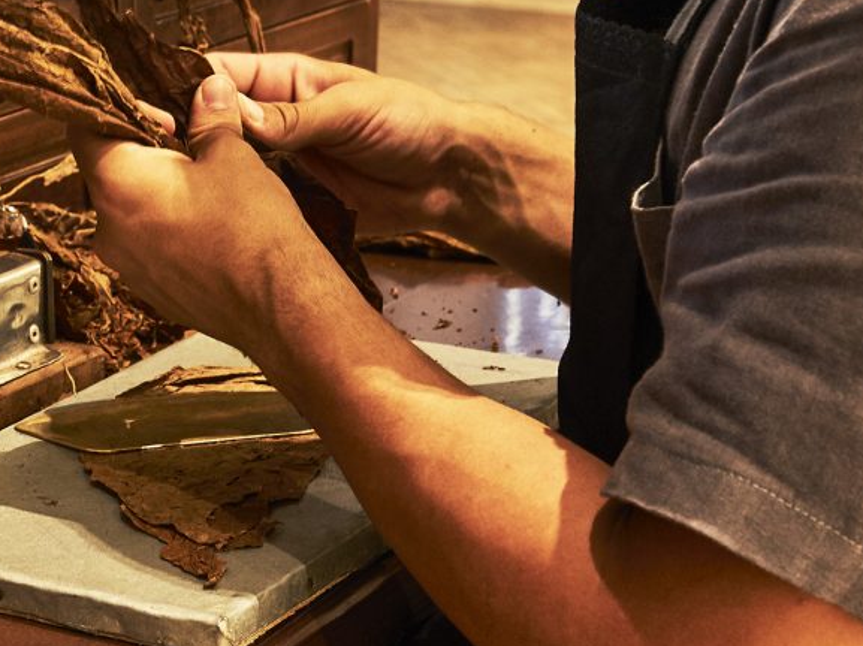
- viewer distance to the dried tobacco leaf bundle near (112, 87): 1.6 m
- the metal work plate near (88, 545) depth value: 1.5 m
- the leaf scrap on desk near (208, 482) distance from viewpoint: 1.6 m
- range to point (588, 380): 1.5 m
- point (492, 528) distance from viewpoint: 1.4 m
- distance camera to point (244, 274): 1.5 m
